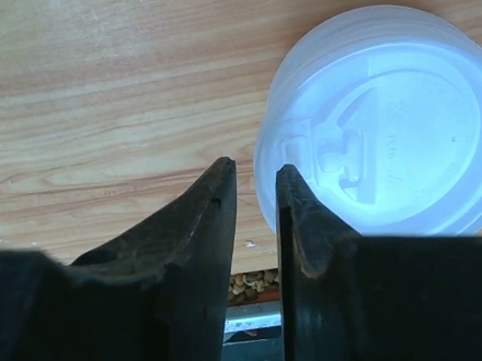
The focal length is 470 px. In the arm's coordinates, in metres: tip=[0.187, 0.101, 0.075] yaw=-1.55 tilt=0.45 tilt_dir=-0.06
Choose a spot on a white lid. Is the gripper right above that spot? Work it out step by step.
White lid: at (395, 120)
Where the gripper would land: (256, 93)
Offset right in the image ≈ 0.048 m
Offset up in the image ≈ 0.008 m (measured parallel to the ground, though from here the point appears below the landing spot)
Image right, in the arm's axes = (cos(yaw), sin(yaw)) = (cos(-1.55), sin(-1.55)) = (0.021, -1.000)
Image up, in the arm's axes = (-sin(yaw), cos(yaw)) = (1.000, 0.021)
Move = offset right × image right + offset up × image up = 0.048 × (0.021, -1.000) + 0.008 × (1.000, 0.021) = (0.009, -0.048) m
Goal = tip + move = (0.187, 0.101) + (0.009, -0.048) = (0.196, 0.053) m
Length of the move = √(0.009² + (-0.048)²) = 0.049 m
Lined up (within 0.02 m)? 0.049 ≥ 0.02, so no
